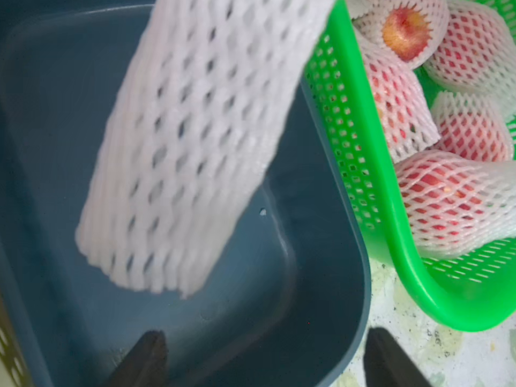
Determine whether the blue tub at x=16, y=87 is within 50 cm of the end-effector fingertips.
yes
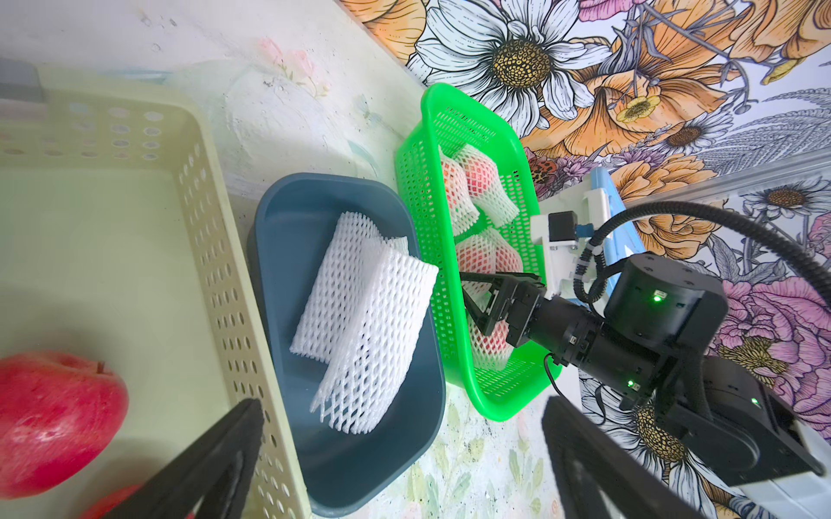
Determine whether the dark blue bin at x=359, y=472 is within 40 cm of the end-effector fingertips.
yes
